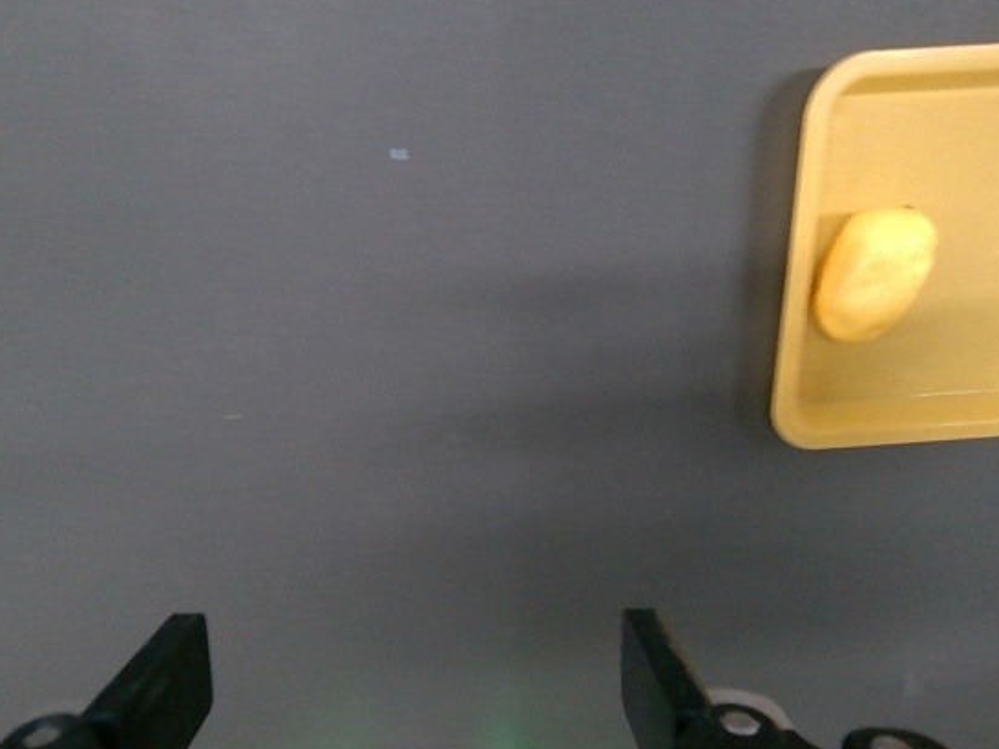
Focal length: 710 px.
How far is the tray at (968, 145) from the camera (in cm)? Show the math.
True size ≈ 26.8 cm
Edge pixels: (905, 52), (905, 443)
Size in pixels = 443 - 52 = 391 px
Depth = focal length * true size / size in pixels = 710 * 26.8 / 391 = 48.7 cm
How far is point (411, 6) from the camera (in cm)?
42.5
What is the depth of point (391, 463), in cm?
53.5
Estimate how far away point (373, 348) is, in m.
0.502
